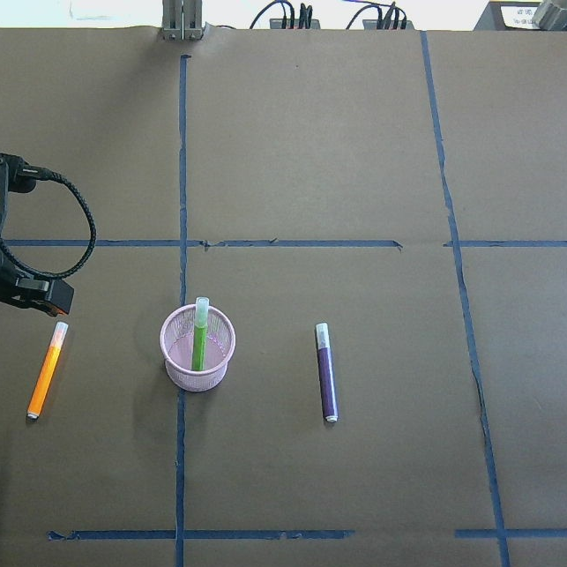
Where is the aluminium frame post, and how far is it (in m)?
(182, 20), 0.992 m
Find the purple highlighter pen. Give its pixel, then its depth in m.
(323, 331), 0.852 m
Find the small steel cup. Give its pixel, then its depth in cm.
(551, 15), 107.8 cm
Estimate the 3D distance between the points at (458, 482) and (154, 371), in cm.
41.5
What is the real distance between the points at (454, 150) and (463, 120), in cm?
6.0
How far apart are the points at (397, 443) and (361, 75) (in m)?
0.601
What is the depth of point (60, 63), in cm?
101.7
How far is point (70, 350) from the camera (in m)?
0.834
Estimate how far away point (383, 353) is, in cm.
84.2
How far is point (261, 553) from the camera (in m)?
0.749
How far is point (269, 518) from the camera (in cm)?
76.3
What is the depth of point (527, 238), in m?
0.901
